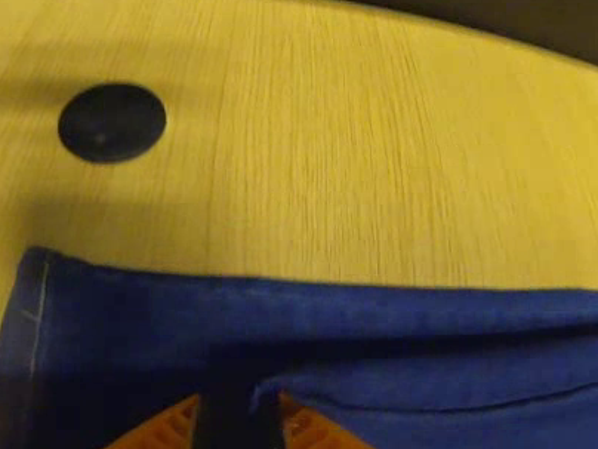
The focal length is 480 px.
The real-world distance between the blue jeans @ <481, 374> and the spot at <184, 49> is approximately 8.9 inches.
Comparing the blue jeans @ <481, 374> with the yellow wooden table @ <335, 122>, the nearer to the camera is the blue jeans.
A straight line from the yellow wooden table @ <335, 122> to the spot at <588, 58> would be 9.1 inches long.
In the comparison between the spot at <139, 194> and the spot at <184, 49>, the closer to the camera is the spot at <139, 194>.
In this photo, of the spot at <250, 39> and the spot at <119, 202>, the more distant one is the spot at <250, 39>.
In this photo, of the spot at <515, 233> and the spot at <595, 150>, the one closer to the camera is the spot at <515, 233>.
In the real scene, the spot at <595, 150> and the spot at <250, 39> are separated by 8.8 inches, point to point.
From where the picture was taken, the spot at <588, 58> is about 11.7 inches away.
